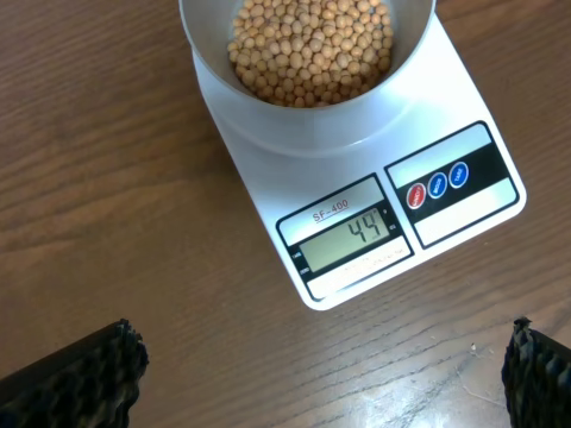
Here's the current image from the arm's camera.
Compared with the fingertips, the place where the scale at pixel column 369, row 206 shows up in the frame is higher.
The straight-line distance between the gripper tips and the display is 14 cm.
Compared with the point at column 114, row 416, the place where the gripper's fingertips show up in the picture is higher.
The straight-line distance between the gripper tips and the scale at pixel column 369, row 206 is 14 cm.
